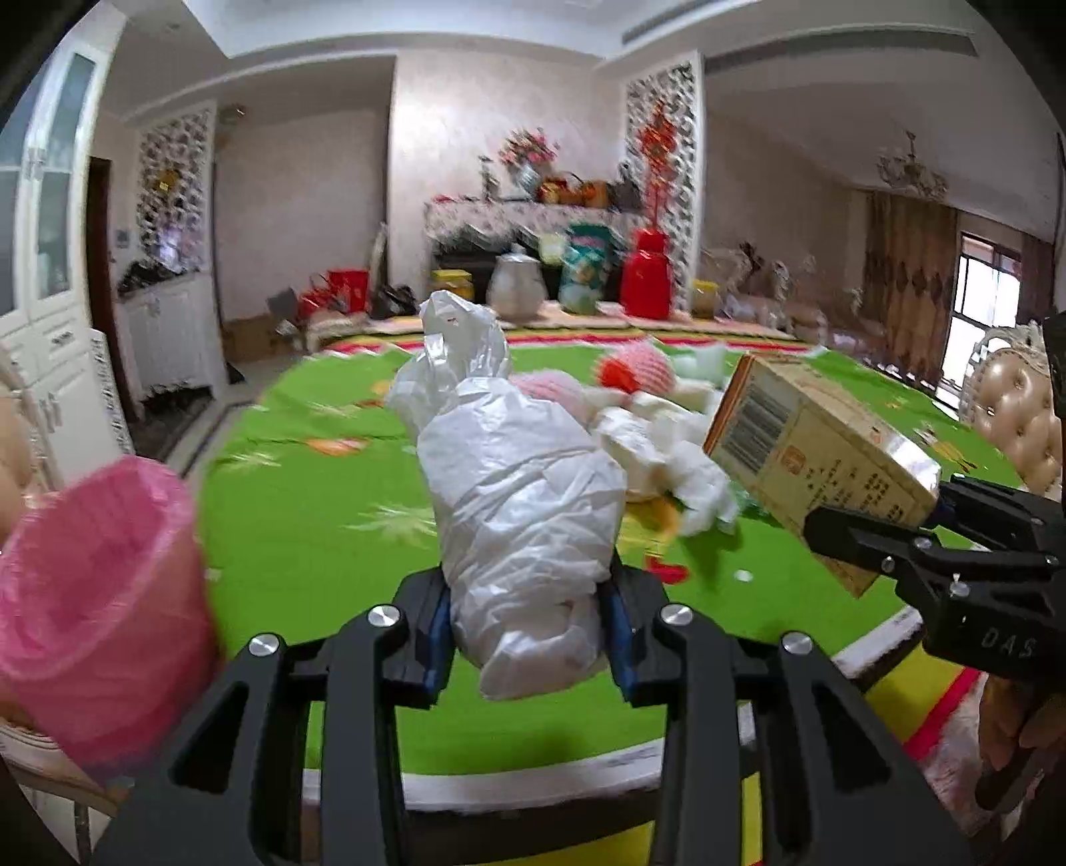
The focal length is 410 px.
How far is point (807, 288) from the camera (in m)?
3.596
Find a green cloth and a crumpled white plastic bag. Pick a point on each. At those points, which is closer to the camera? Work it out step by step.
Green cloth: pixel (300, 507), depth ~ 27.3 cm
Crumpled white plastic bag: pixel (520, 493), depth ~ 8.6 cm
Compare the depths: 8.6 < 27.3
Closer: crumpled white plastic bag
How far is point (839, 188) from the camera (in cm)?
335.1
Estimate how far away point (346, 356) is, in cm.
61.7
